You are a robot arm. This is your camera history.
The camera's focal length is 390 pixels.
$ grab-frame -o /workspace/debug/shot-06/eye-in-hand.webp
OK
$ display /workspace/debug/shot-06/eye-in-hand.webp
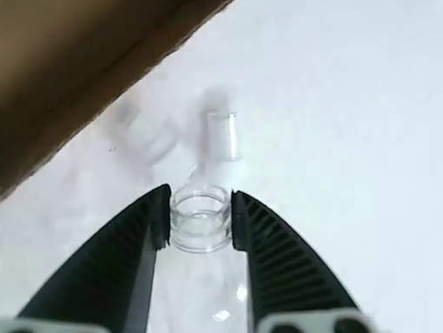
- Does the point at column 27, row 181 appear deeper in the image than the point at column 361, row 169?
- No
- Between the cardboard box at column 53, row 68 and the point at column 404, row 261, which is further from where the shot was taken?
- The point at column 404, row 261
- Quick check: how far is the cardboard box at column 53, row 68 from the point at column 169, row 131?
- 6.2 cm
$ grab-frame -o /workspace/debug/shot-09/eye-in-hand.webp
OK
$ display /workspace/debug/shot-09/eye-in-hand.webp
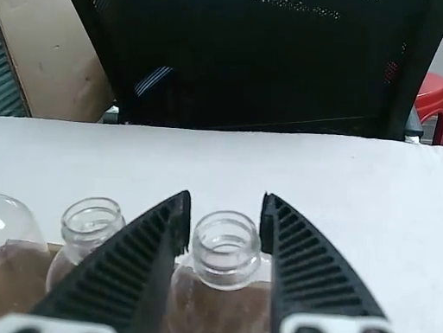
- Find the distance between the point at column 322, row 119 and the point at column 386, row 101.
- 8.3 cm
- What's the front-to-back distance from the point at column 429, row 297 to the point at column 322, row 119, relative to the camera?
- 29.2 cm
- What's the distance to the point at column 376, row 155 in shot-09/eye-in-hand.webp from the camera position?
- 39.1 cm
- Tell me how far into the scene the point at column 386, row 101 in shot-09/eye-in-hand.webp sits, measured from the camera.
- 51.3 cm
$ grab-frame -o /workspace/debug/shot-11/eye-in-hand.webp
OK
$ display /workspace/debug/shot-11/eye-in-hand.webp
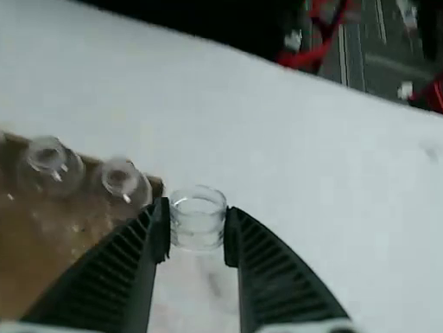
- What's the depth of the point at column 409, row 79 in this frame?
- 162.2 cm
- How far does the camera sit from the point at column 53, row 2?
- 41.6 cm
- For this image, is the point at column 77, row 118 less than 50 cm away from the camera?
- Yes
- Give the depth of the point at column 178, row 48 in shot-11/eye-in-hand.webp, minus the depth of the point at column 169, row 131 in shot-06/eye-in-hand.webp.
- 23.0 cm
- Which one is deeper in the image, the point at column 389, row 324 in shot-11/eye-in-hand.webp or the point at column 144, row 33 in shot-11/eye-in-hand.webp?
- The point at column 144, row 33 in shot-11/eye-in-hand.webp
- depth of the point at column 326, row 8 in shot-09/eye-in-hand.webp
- 43.8 cm
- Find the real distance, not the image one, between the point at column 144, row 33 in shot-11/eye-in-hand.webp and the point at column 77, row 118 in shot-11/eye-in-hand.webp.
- 13.3 cm
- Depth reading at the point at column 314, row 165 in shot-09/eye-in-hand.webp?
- 37.8 cm
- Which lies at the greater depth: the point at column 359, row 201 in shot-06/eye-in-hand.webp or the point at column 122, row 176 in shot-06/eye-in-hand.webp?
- The point at column 359, row 201 in shot-06/eye-in-hand.webp
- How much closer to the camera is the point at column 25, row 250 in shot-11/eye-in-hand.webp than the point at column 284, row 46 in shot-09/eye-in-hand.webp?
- 18.5 cm
